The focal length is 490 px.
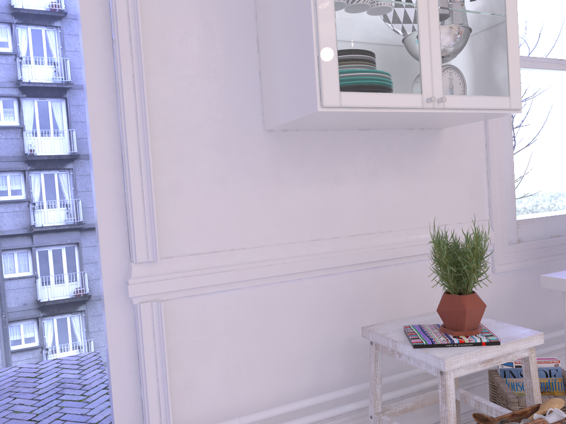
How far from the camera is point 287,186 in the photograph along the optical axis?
176 centimetres

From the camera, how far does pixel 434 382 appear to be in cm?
198

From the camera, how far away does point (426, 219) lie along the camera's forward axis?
2.04m

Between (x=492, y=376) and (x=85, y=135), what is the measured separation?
4018 millimetres

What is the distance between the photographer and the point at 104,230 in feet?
5.07

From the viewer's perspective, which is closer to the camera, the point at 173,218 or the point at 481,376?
the point at 173,218

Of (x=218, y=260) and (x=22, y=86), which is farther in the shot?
(x=22, y=86)

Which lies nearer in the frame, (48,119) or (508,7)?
(508,7)

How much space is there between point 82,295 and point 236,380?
337 centimetres

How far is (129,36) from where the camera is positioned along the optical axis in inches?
59.3

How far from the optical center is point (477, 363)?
4.60ft

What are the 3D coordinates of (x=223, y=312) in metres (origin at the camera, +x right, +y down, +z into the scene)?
(-0.20, 0.34, 1.67)

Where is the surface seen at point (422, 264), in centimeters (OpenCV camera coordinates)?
(58, 22, 203)

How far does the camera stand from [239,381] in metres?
1.70

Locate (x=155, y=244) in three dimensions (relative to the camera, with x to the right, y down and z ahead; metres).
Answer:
(-0.40, 0.10, 1.53)

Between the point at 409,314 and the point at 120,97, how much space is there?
137cm

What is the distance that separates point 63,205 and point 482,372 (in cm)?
380

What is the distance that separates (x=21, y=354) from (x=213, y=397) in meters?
3.49

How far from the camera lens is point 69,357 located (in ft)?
10.8

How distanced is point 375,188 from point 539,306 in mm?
1103

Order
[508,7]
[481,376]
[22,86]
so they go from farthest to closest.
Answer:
[22,86], [481,376], [508,7]

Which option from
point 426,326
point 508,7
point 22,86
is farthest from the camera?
point 22,86

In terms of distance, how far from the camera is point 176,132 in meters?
1.59
